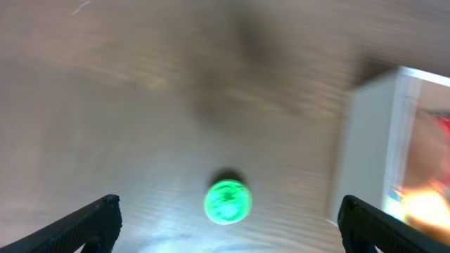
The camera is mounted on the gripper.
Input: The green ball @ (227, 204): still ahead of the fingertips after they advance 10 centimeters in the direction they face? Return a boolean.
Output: true
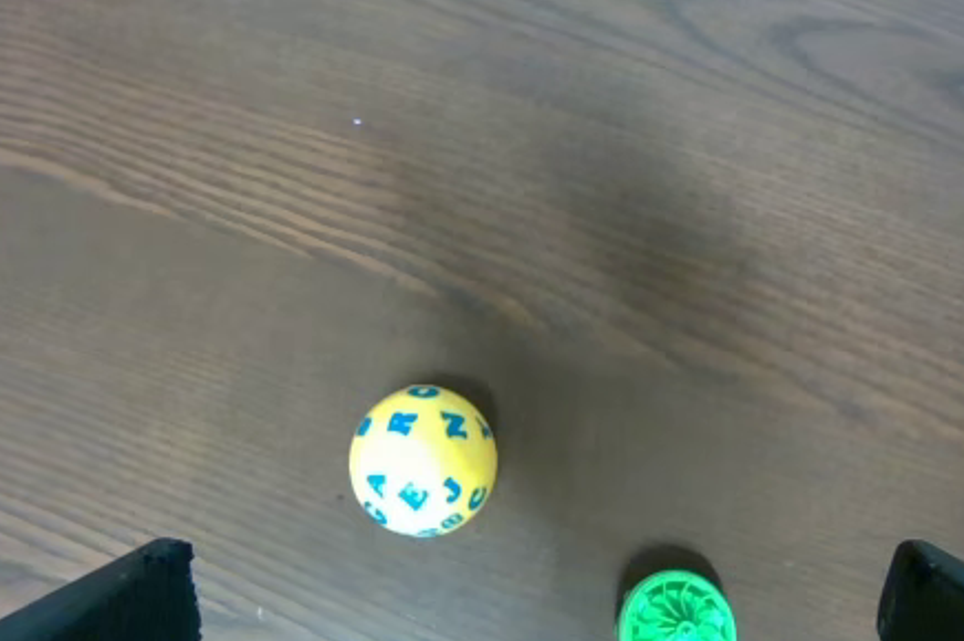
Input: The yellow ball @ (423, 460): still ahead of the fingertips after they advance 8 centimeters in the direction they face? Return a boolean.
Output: true
